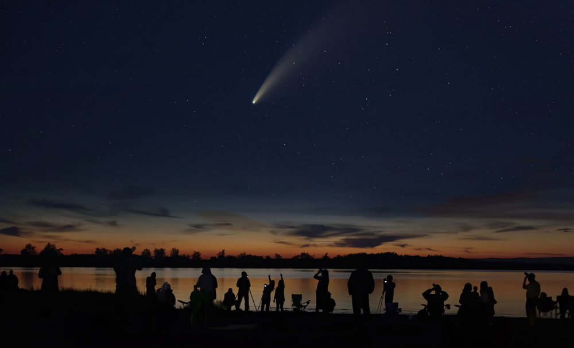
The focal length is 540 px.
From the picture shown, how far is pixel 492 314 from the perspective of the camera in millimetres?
18547

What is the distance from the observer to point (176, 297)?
44031mm

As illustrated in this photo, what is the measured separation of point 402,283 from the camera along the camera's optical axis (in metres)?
79.3

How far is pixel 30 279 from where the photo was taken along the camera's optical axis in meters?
75.7

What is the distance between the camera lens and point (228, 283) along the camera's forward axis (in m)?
78.7

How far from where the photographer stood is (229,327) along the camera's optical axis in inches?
599

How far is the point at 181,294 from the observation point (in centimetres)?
4759

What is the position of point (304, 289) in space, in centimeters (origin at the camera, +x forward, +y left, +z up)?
(6372, -205, -1353)

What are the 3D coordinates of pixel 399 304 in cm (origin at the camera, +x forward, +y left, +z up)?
(4172, -864, -1000)

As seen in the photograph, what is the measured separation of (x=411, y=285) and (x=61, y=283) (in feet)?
147

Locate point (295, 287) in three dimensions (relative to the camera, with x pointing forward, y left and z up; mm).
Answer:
(67750, -1106, -14170)

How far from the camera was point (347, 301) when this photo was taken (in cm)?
4328

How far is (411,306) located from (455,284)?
42.3m

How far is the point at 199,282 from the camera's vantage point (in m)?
16.7

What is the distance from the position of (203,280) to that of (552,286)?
2844 inches
